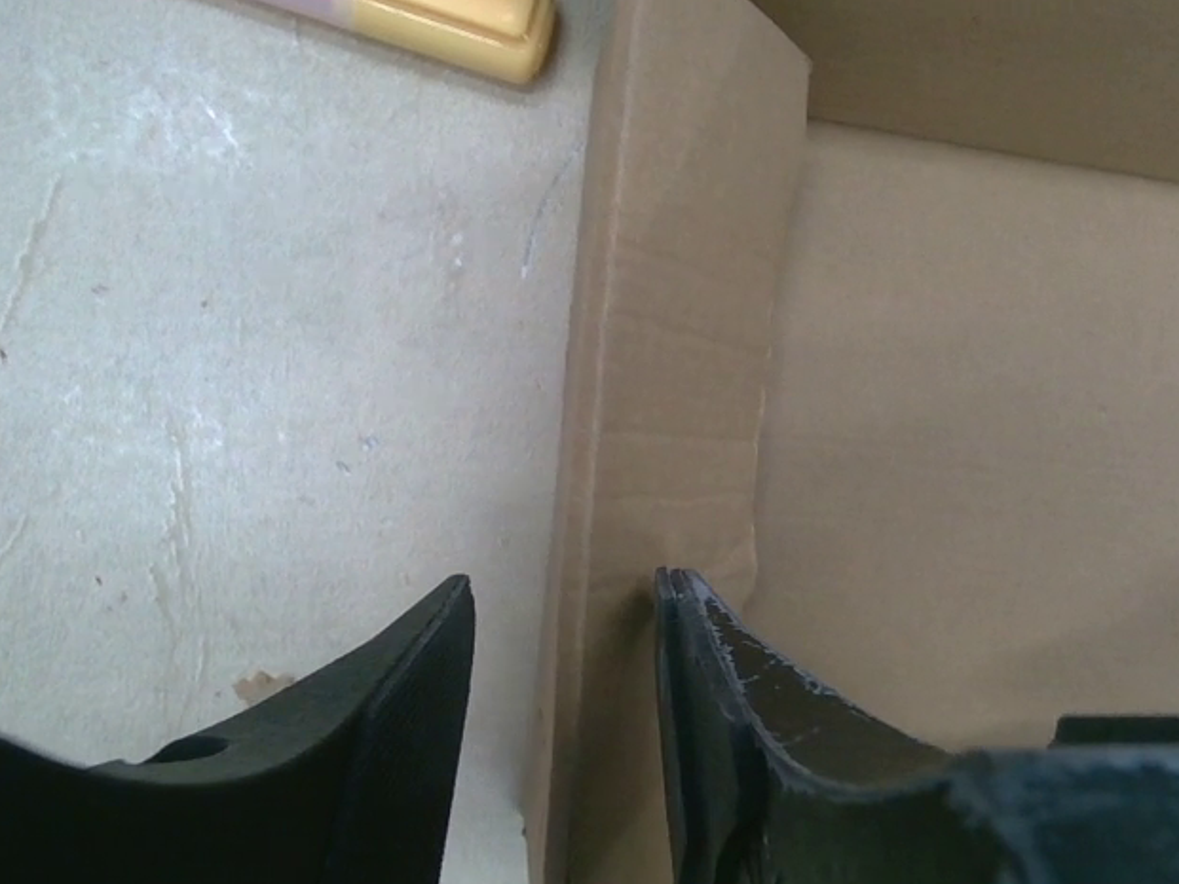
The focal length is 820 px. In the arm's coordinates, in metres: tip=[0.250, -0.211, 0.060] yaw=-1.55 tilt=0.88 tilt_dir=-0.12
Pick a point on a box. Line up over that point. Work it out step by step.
Box: pixel (988, 367)
Where the gripper would land: (574, 582)
Gap right in the image ≈ 0.116 m
Gap up in the image ≈ 0.049 m
Image right, in the arm's axes = (cos(yaw), sin(yaw)) = (cos(-1.55), sin(-1.55)) = (0.021, -1.000)
Image up, in the arm's axes = (-sin(yaw), cos(yaw)) = (1.000, 0.021)
Move = gap right * image right + gap up * image up = 0.116 * (0.021, -1.000) + 0.049 * (1.000, 0.021) = (0.051, -0.115) m
New position = tip + move = (0.250, -0.211) + (0.051, -0.115) = (0.301, -0.326) m
Distance to move = sqrt(0.051^2 + (-0.115)^2) = 0.126 m
Already lined up (within 0.02 m)? 0.126 >= 0.02, so no
